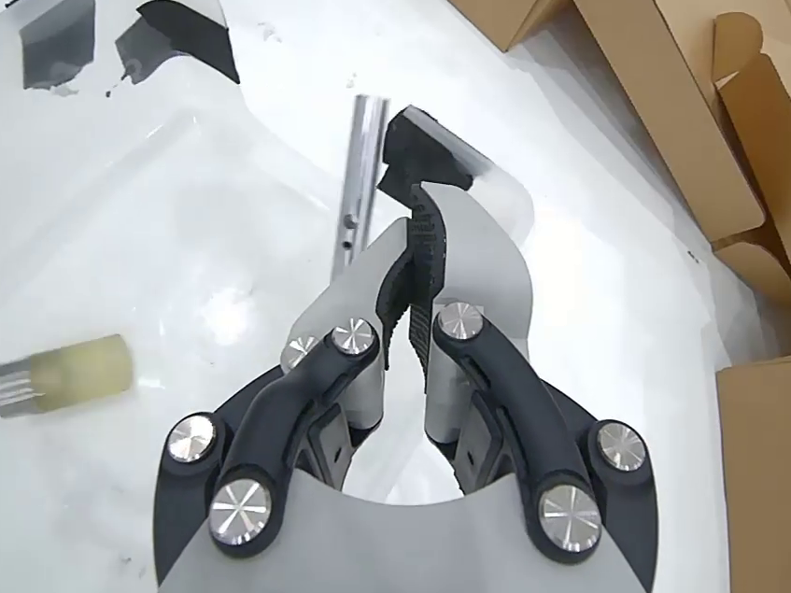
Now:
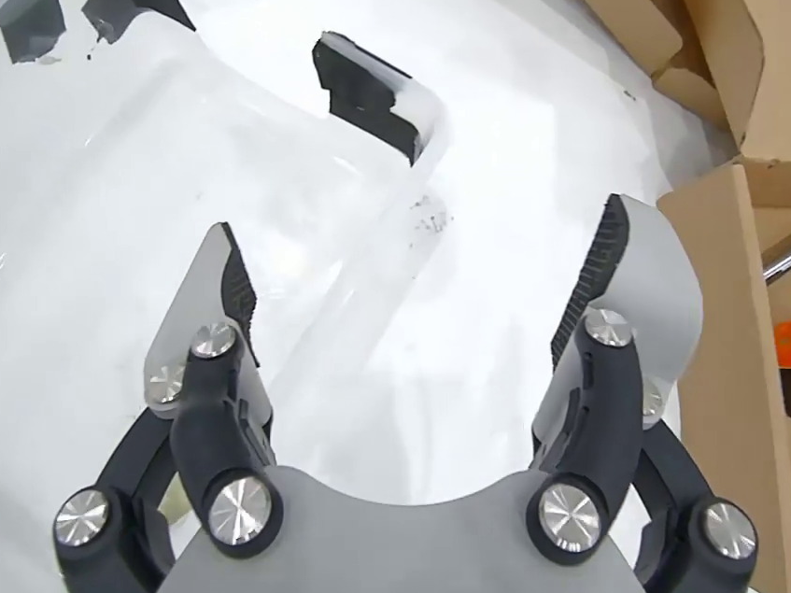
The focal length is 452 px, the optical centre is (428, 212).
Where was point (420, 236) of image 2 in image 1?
hidden
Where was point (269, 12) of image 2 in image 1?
[357, 104]
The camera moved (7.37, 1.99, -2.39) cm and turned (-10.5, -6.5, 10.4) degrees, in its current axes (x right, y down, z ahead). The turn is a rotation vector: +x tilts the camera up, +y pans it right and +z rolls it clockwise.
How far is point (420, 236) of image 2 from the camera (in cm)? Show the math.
Same point in image 1: hidden, so can't triangulate
Depth ≈ 26.6 cm
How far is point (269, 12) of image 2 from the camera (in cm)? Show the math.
Same point in image 1: (357, 104)
Lens distortion: small
With the camera's turn undone = (357, 104) rotated by (10.5, 6.5, -10.4) degrees = (379, 25)
Disparity in x = 379 − 269 = 110 px
Pixels from centre = 379 − 428 = -49 px
Depth = (focal length × move right − pixels from centre × move ahead) / disparity = (452 × 7.37 − (-49) × (-2.39)) / 110 = (3331.24 − 117.11) / 110 = 3214.13 / 110 = 29.2 cm
